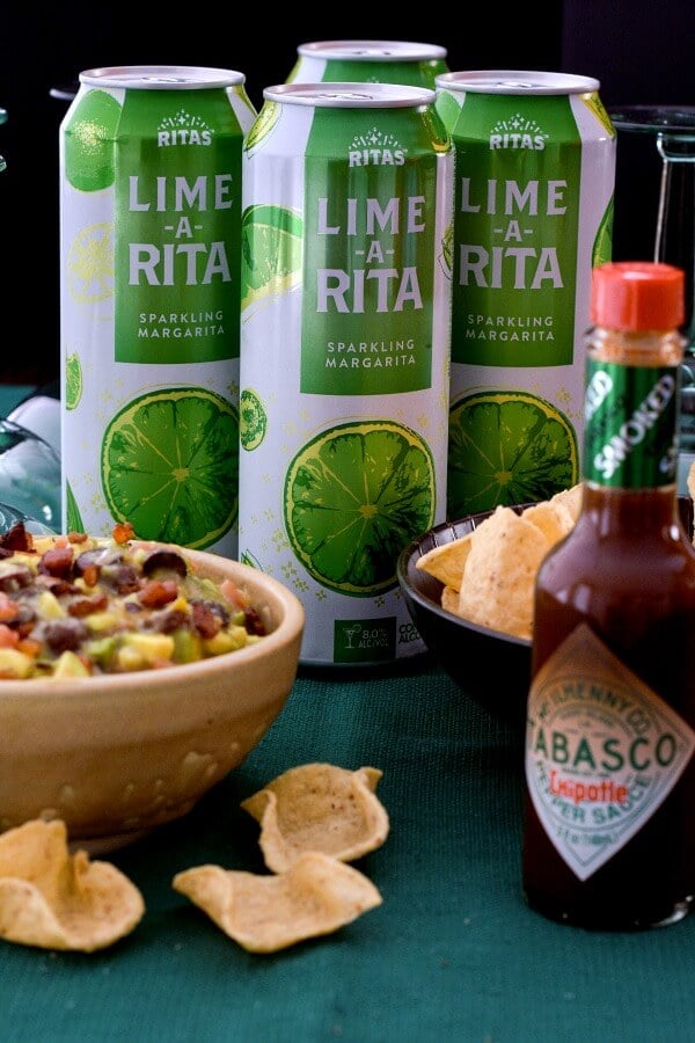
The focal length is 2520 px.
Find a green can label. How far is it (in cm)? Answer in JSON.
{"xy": [367, 255], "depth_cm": 83.9}
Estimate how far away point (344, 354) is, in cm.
84.7
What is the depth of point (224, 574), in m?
0.797
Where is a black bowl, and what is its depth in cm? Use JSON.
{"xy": [461, 636], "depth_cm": 75.1}
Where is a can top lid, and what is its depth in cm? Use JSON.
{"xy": [351, 96], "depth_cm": 84.8}
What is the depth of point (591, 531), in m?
0.677
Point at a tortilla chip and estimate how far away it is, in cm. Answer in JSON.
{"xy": [279, 901], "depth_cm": 69.0}
